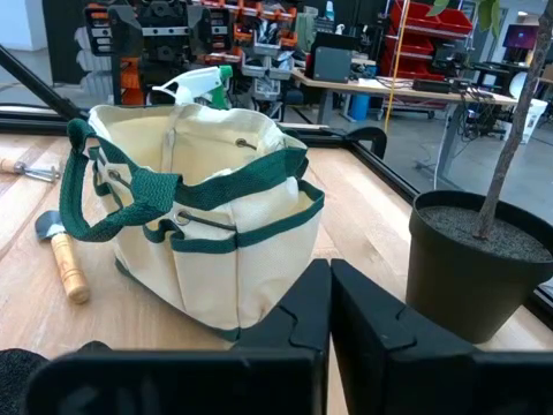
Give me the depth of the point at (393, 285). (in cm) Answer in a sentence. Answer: It's 37.8 centimetres away.
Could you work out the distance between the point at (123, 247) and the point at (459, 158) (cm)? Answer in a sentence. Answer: I get 376.9 centimetres.
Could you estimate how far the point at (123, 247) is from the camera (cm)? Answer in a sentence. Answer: It's about 29.8 centimetres away.
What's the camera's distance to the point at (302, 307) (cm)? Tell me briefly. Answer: About 7.4 centimetres from the camera.
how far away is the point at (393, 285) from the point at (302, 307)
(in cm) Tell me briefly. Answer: Best guess: 33.1 centimetres.
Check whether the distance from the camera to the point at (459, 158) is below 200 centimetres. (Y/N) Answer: N
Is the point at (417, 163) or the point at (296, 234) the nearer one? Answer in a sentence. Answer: That's the point at (296, 234).
